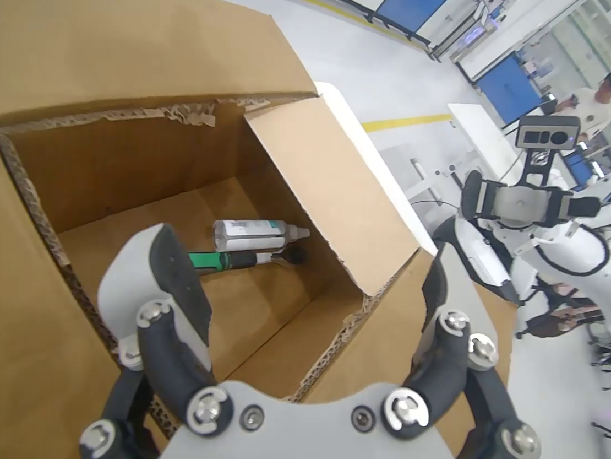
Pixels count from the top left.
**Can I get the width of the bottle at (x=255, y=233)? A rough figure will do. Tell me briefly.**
roughly 4 centimeters

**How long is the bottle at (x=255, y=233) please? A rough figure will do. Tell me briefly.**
Approximately 13 centimeters.

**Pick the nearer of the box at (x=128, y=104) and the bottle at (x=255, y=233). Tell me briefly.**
That's the box.

